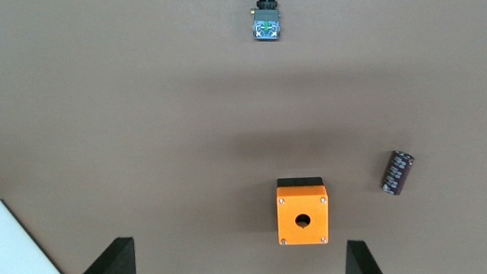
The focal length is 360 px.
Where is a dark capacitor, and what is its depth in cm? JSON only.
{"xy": [400, 162], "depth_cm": 53.4}
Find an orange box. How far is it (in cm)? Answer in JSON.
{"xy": [301, 198], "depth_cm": 51.2}
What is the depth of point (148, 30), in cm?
51.4
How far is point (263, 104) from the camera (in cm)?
53.9
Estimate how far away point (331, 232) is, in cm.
59.5
